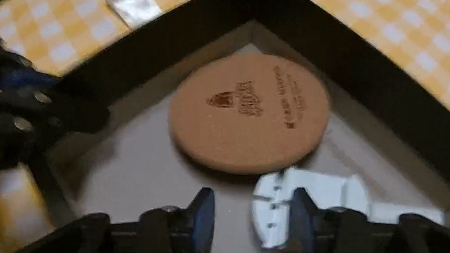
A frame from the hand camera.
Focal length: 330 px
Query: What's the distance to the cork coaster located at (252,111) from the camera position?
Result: 19.4 cm
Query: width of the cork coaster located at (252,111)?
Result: 9.5 cm
